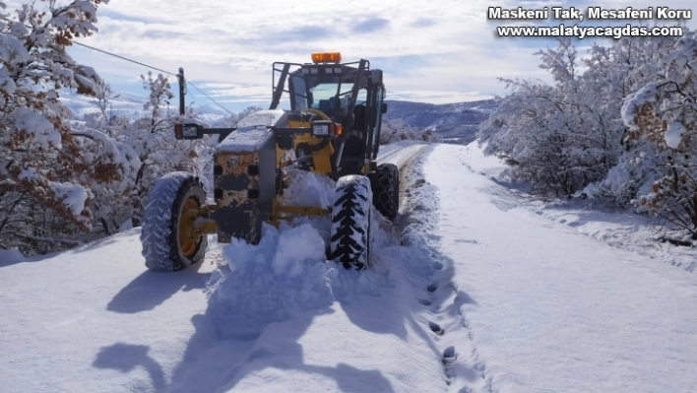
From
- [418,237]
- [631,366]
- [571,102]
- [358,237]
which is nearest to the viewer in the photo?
[631,366]

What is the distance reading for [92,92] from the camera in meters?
8.02

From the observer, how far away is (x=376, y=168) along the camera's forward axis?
361 inches

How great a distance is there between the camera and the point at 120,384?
2.81 metres

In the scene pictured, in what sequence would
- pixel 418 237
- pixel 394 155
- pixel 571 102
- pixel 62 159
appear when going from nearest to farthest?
pixel 418 237, pixel 62 159, pixel 571 102, pixel 394 155

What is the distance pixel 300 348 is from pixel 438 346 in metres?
1.15

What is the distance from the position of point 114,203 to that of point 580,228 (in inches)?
414

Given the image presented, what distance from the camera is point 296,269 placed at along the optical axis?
4414mm

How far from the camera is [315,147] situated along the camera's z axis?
21.4 feet

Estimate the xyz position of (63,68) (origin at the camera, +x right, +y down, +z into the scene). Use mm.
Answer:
(-4362, -1959, 7684)

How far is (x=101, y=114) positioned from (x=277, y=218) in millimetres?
11545

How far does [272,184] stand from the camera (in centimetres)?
503

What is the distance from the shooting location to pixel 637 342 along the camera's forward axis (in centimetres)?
383

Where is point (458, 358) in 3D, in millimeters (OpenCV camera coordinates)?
(790, 1161, 3611)

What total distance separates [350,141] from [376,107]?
77 cm

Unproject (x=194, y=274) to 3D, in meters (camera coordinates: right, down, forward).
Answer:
(-1.59, 0.80, 5.19)

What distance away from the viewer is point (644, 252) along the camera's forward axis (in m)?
7.28

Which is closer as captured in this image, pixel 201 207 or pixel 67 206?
pixel 201 207

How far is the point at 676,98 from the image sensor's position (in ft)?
24.5

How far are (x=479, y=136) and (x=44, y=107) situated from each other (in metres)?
13.9

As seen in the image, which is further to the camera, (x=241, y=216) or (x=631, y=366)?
(x=241, y=216)

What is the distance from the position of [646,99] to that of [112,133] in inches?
485

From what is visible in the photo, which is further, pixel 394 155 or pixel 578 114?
pixel 394 155
